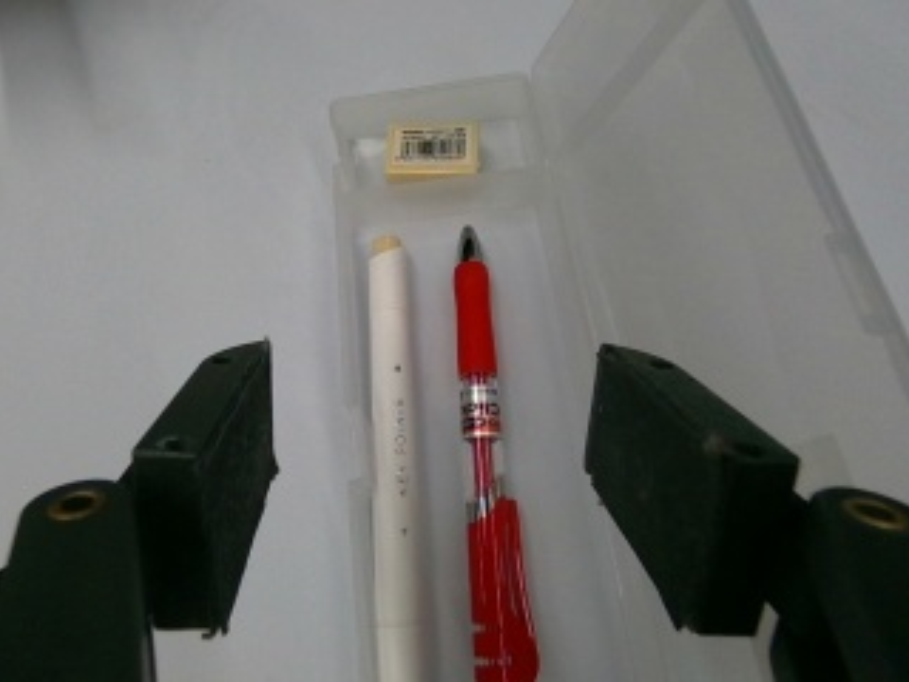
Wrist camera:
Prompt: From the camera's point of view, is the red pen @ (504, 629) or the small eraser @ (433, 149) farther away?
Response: small eraser

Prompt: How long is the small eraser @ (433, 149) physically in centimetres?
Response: 3.2

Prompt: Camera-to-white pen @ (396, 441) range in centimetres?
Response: 17.7

